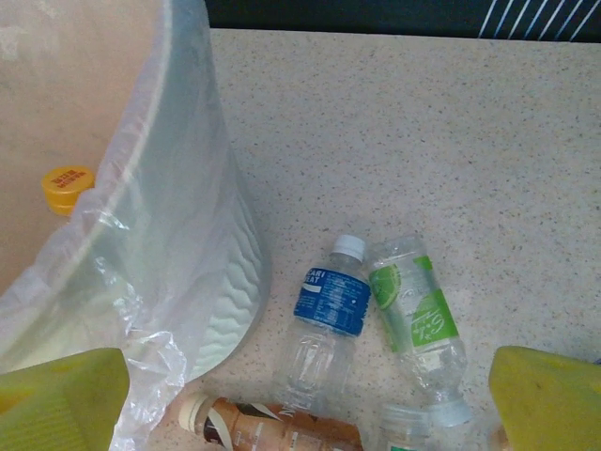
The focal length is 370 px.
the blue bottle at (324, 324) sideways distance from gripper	right: 17 millimeters
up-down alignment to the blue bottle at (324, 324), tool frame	down: 137 millimeters
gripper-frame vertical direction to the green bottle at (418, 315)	down
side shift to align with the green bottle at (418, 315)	right: 95 millimeters
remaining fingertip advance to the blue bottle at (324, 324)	175 millimeters
